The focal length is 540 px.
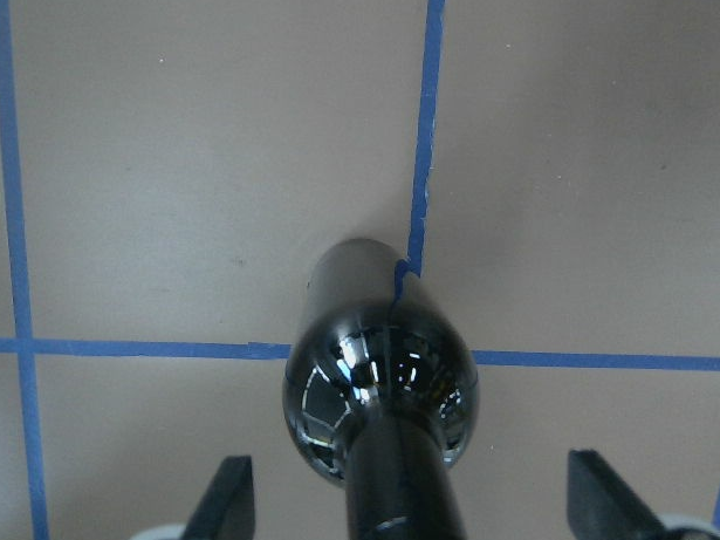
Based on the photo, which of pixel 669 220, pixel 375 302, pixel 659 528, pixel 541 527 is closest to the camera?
pixel 659 528

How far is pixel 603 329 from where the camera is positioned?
35.7cm

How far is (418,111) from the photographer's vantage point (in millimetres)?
320

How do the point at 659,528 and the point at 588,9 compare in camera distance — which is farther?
the point at 588,9

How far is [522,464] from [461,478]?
4.4 cm

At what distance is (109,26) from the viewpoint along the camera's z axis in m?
0.302

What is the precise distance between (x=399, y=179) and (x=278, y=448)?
0.195 m

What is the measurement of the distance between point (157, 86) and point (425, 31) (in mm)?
157

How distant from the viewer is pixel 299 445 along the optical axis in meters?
0.190

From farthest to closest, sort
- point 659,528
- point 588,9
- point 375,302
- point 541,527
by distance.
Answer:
point 541,527 → point 588,9 → point 375,302 → point 659,528

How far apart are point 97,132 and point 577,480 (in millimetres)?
304

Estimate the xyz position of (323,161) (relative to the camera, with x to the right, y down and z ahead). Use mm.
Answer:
(-22, -65, 324)

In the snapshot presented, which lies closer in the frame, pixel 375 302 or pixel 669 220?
pixel 375 302

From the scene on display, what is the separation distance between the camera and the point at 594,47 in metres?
0.316

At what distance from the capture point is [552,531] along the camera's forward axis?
1.283 ft

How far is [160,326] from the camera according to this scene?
0.343 metres

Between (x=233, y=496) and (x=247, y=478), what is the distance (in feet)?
0.046

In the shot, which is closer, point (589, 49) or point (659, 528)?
point (659, 528)

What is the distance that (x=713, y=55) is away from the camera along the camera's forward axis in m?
0.319

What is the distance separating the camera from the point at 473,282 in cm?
34.5

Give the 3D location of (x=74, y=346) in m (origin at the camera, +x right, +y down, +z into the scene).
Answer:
(-0.179, 0.048, 0.343)

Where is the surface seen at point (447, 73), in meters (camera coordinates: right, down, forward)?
(0.052, -0.116, 0.315)

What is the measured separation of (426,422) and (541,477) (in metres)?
0.259
